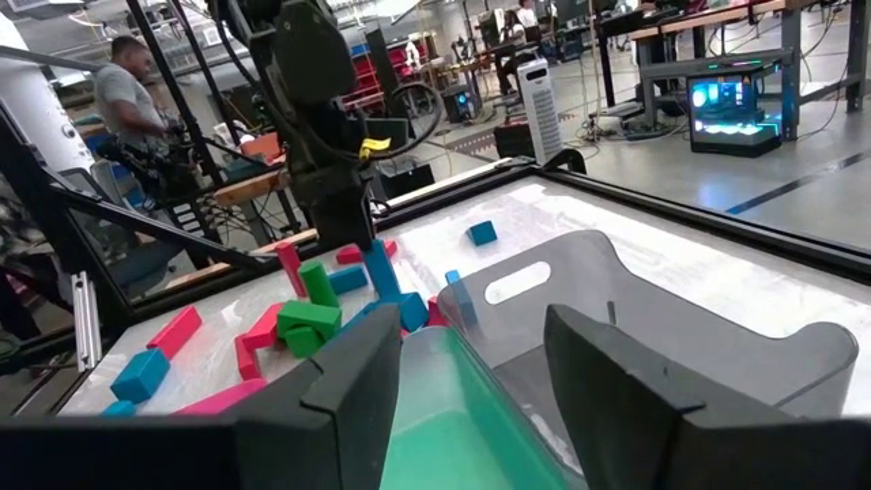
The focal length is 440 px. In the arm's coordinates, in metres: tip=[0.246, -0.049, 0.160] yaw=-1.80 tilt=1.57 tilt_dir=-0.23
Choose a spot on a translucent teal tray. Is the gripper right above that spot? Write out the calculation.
Translucent teal tray: at (467, 447)
Spot straight below the gripper: below the image
Error right in the image ≈ -0.037 m
Error up in the image ≈ 0.126 m
Image right, in the arm's axes = (cos(yaw), sin(yaw)) = (cos(-1.80), sin(-1.80)) = (-0.227, -0.974)
Image up, in the arm's axes = (-sin(yaw), cos(yaw)) = (0.974, -0.227)
Move = error right · image right + error up · image up = -0.037 · (-0.227, -0.974) + 0.126 · (0.974, -0.227) = (0.131, 0.007) m
Goal = tip + move = (0.246, -0.049) + (0.131, 0.007) = (0.377, -0.042) m
Distance to move = √(0.131² + 0.007²) = 0.131 m
Lined up (within 0.02 m)? 0.131 ≥ 0.02, so no
